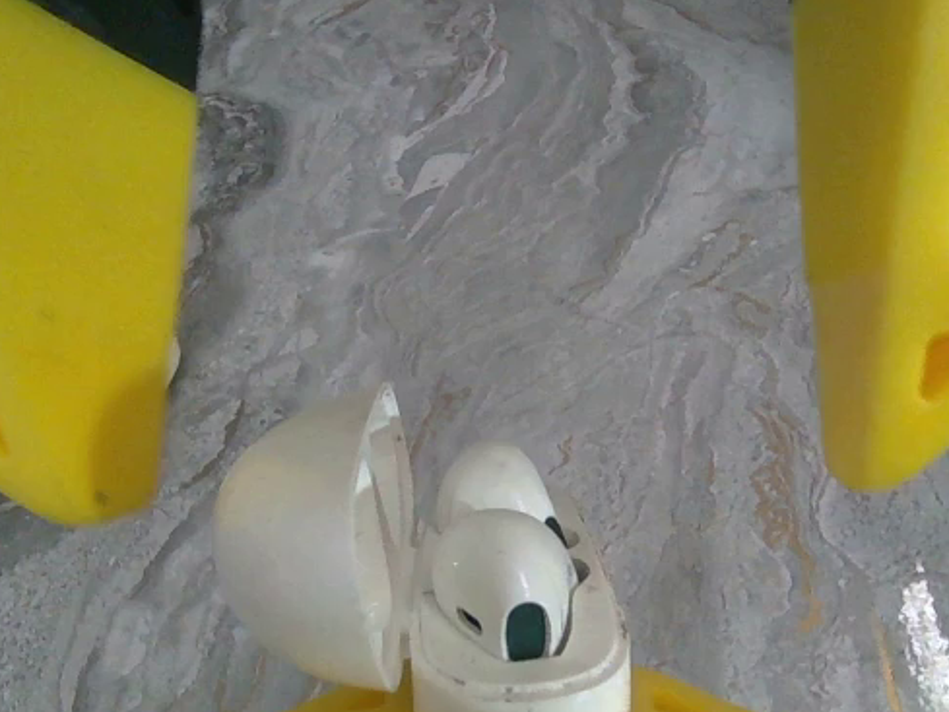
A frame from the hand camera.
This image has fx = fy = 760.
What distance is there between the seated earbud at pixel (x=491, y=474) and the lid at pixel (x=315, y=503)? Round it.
2 cm
